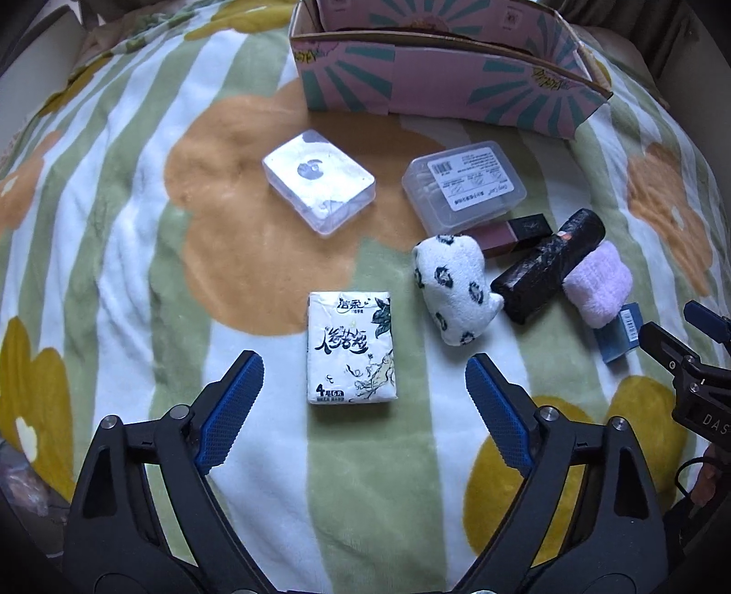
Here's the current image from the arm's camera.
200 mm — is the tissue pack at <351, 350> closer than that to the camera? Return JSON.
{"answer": true}
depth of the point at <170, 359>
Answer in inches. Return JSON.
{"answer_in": 6.0}
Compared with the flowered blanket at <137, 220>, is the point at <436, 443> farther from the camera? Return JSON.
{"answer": false}
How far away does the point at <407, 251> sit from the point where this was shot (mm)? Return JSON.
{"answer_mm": 197}
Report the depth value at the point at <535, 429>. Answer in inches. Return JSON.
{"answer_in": 2.5}
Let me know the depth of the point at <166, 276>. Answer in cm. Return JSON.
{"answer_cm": 17.2}
